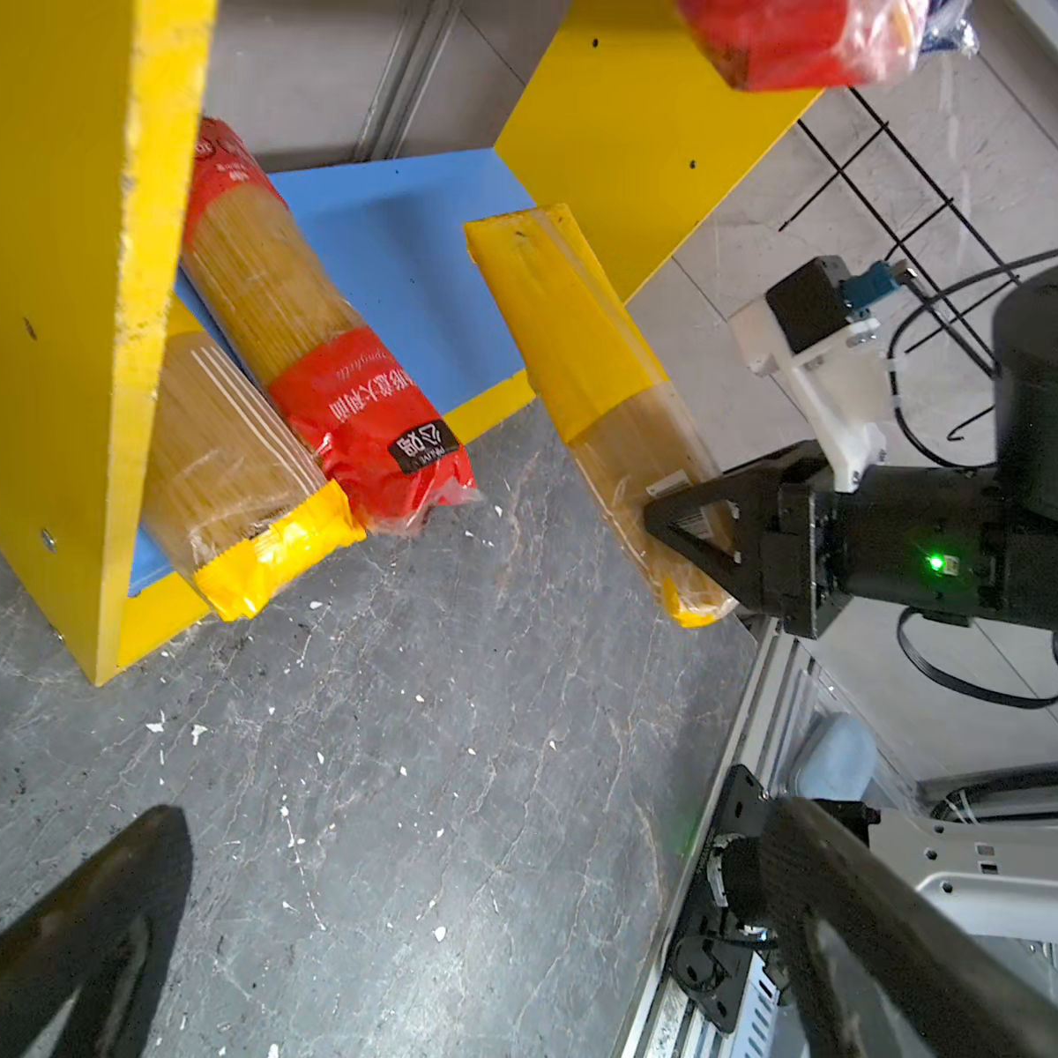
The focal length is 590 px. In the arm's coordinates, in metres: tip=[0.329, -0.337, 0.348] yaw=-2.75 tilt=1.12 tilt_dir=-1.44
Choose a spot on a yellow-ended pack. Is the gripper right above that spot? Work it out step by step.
Yellow-ended pack: pixel (579, 337)
Going straight down, the gripper lands at: (199, 908)
Error right in the image ≈ 0.120 m
Error up in the image ≈ 0.263 m
Image right, in the arm's axes = (cos(yaw), sin(yaw)) = (cos(-2.75), sin(-2.75)) = (-0.924, -0.382)
Image up, in the arm's axes = (-sin(yaw), cos(yaw)) = (0.382, -0.924)
Move = error right × image right + error up × image up = 0.120 × (-0.924, -0.382) + 0.263 × (0.382, -0.924) = (-0.010, -0.289) m
New position = tip + move = (0.329, -0.337) + (-0.010, -0.289) = (0.319, -0.626) m
Length of the move = √((-0.010)² + (-0.289)²) = 0.289 m
Lined up (within 0.02 m)? 0.289 ≥ 0.02, so no
